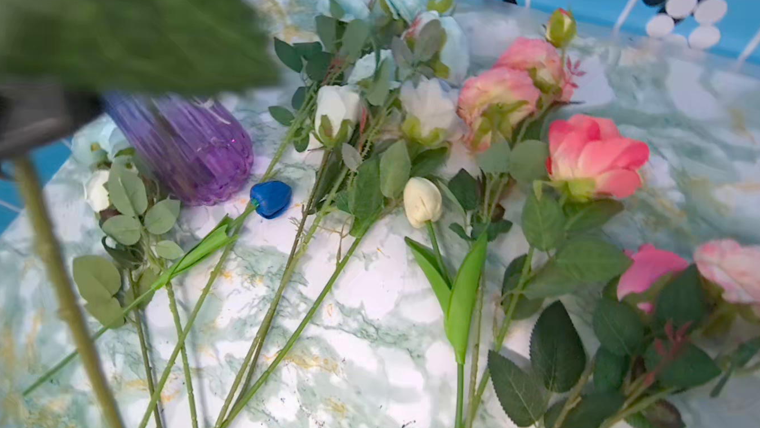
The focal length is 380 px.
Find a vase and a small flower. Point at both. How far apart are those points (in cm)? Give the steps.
Vase: pixel (193, 145), depth ≈ 37.1 cm
Small flower: pixel (595, 159), depth ≈ 30.4 cm
Difference across the image ≈ 35.2 cm
Depth difference = 37.1 - 30.4 = 6.7 cm
Total distance = sqrt(difference across the image^2 + depth difference^2) = sqrt(35.2^2 + 6.7^2) = 35.8 cm
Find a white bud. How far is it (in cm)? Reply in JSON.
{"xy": [422, 202], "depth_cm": 34.8}
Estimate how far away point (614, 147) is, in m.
0.297
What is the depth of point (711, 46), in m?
0.400
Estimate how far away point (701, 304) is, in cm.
26.7
